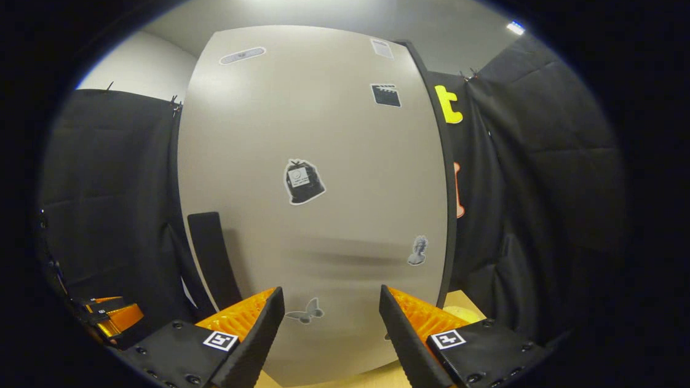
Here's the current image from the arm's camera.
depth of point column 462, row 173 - 90.7 centimetres
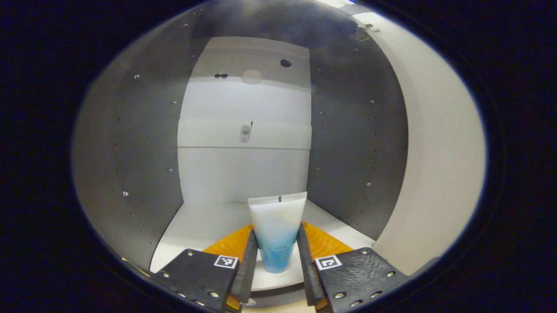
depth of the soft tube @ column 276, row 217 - 10.6 centimetres
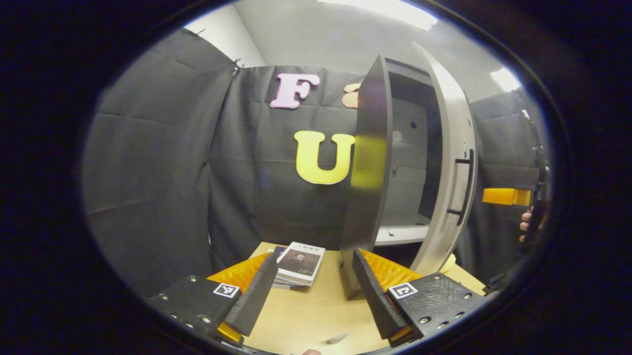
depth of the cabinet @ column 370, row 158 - 45.7 centimetres
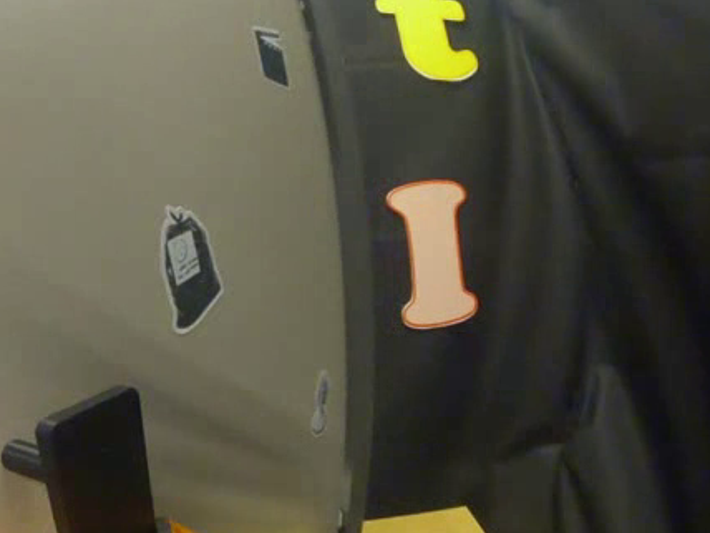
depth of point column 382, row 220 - 103.5 centimetres
